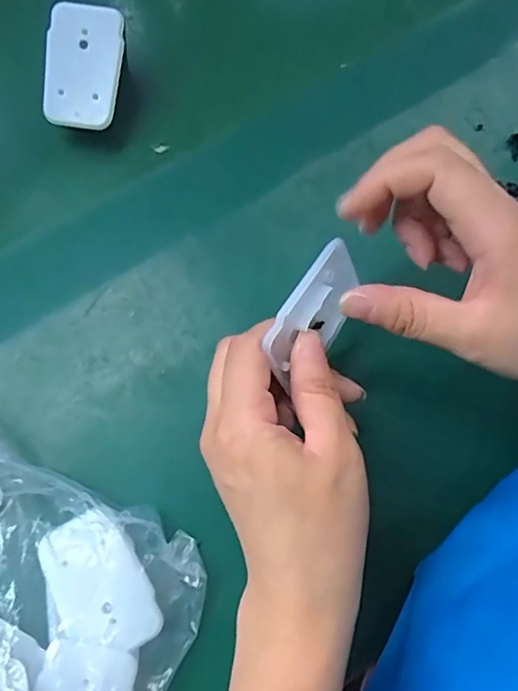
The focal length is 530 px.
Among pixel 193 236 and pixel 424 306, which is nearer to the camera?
pixel 424 306

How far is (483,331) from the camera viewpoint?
21.1 centimetres

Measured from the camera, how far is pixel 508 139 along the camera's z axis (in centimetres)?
34.1

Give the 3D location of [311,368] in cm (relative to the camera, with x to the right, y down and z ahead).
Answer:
(2.2, 0.9, 22.3)

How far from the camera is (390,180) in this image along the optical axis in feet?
0.690

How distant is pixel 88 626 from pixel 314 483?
148 millimetres

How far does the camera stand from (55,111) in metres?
0.316

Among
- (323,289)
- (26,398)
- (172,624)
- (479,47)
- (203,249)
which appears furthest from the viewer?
(479,47)

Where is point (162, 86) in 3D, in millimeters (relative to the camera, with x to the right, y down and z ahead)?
(-205, -551, 1133)

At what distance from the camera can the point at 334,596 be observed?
19.4cm

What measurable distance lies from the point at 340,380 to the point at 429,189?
3.70 inches

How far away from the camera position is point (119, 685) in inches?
9.83

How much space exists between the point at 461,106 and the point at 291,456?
272 millimetres

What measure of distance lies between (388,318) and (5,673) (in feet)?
0.772

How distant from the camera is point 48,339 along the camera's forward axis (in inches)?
11.80

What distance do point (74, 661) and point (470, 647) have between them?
178 mm

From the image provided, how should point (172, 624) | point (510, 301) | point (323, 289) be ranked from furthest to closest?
point (172, 624) > point (323, 289) > point (510, 301)

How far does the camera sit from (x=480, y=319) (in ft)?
0.689

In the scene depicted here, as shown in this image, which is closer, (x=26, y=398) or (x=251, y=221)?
(x=26, y=398)

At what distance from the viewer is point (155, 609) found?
0.263 meters

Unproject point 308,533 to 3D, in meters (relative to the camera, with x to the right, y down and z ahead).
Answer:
(0.018, 0.068, 0.191)

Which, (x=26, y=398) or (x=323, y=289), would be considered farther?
(x=26, y=398)

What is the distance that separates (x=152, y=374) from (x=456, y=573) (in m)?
0.182
